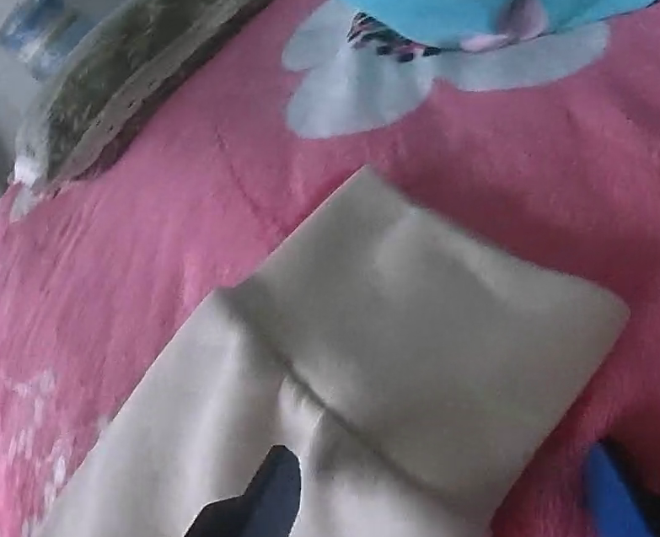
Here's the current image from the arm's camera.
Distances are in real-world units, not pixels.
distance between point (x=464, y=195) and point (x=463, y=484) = 0.095 m
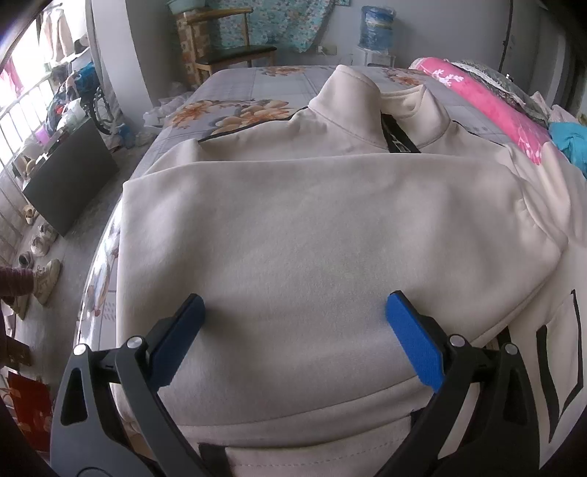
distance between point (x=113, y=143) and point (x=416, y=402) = 1.831 m
